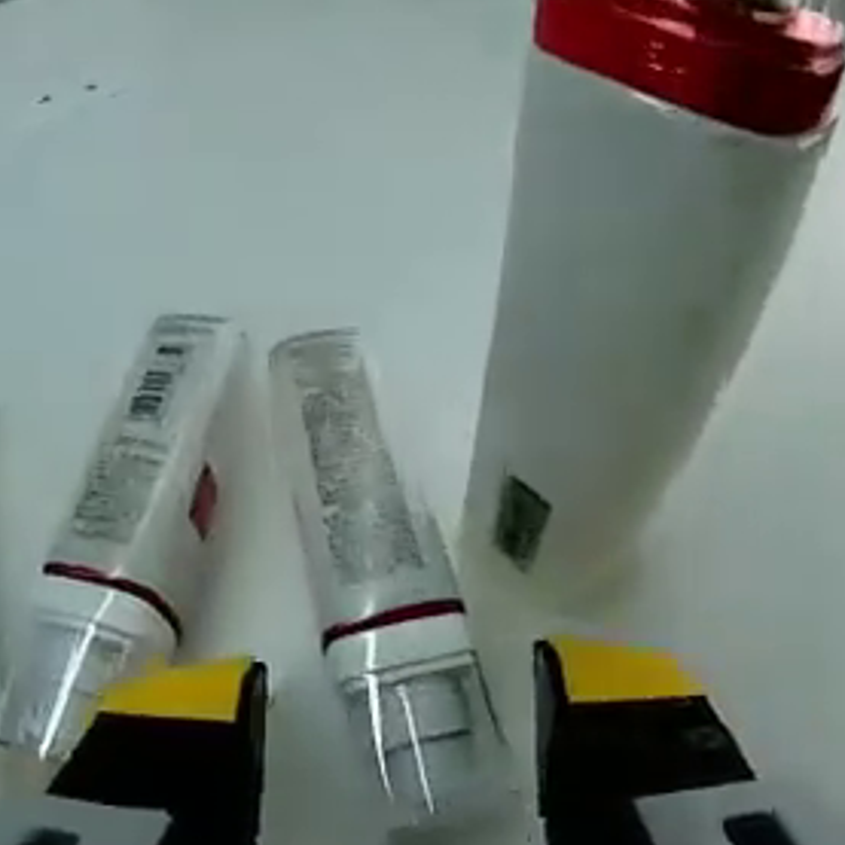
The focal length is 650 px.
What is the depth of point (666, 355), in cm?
8.3
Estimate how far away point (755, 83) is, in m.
0.057
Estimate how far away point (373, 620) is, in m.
0.112
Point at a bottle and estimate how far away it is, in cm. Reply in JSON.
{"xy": [401, 657], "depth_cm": 10.8}
